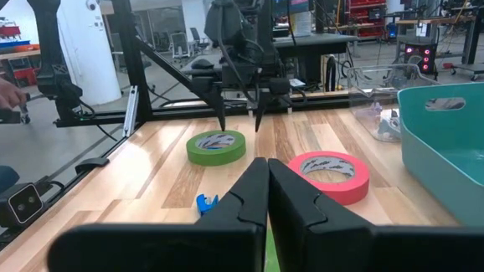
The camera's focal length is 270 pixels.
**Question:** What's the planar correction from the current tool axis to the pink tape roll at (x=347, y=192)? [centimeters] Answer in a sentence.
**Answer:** It's 13.0 centimeters to the right and 15.8 centimeters down in the gripper's frame.

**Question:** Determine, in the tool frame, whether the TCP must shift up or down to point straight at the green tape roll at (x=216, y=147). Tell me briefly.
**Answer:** It's down in the gripper's frame.

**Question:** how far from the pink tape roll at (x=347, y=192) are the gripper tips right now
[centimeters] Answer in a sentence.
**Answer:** The straight-line distance between the gripper tips and the pink tape roll at (x=347, y=192) is 29.2 centimeters.

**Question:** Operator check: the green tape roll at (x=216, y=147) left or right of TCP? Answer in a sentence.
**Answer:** To grasp the green tape roll at (x=216, y=147), the jaws have to slide left.

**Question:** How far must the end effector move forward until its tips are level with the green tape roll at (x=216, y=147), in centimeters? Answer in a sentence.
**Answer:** The axial distance from the jaws to the green tape roll at (x=216, y=147) is 37.8 centimeters.

